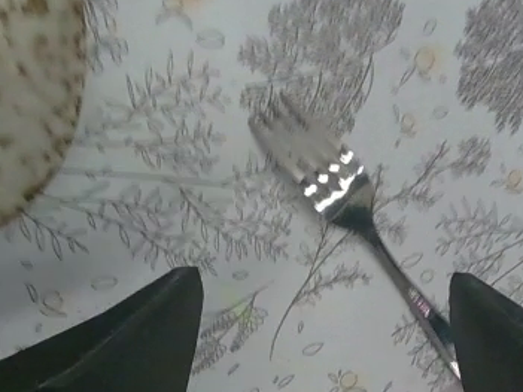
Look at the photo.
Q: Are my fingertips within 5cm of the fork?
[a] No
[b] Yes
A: [a]
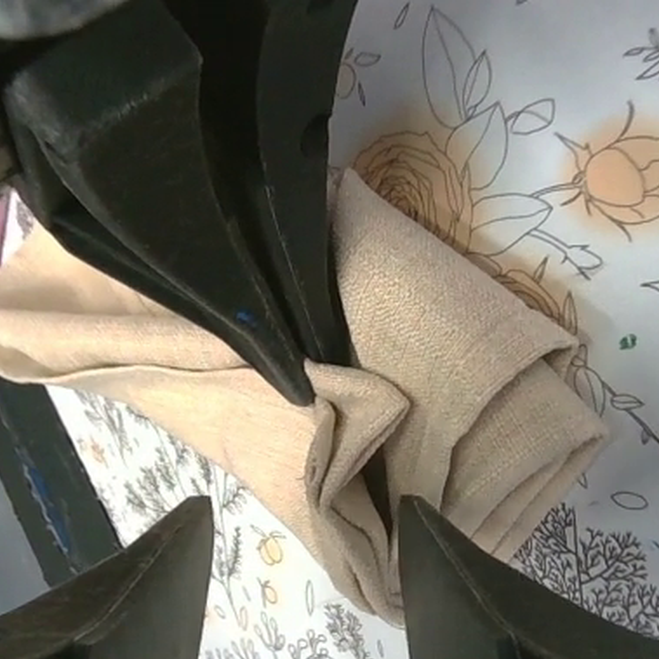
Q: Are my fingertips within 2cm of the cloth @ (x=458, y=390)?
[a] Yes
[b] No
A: [b]
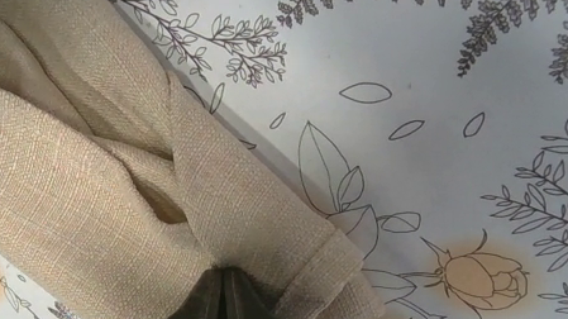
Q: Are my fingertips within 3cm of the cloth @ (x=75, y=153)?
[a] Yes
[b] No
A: [b]
